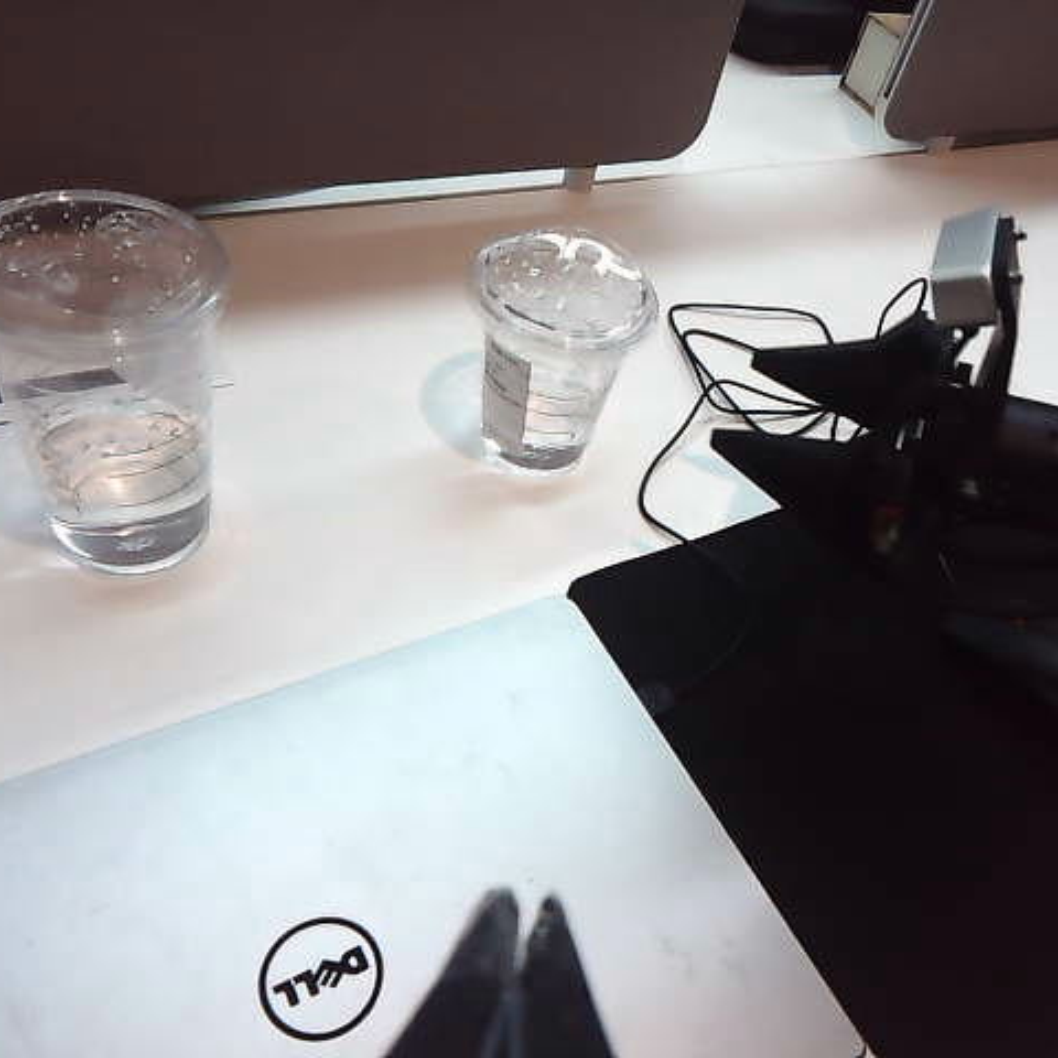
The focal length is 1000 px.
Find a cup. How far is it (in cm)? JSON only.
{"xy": [91, 292], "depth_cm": 35.9}
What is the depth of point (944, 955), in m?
0.413
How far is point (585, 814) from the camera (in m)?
0.404
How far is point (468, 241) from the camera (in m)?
0.690
